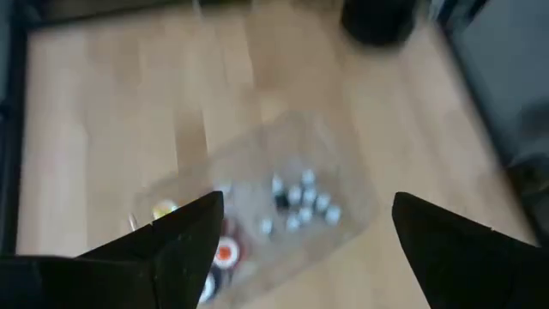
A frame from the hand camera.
**Question:** How far the fingers are from the white cap at [332, 217]?
**Answer:** 0.297 metres

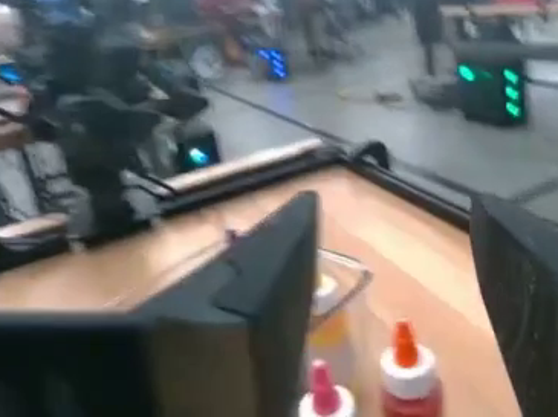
**Question:** How far the fingers are from the small bottle at [410, 378]?
**Answer:** 0.183 metres

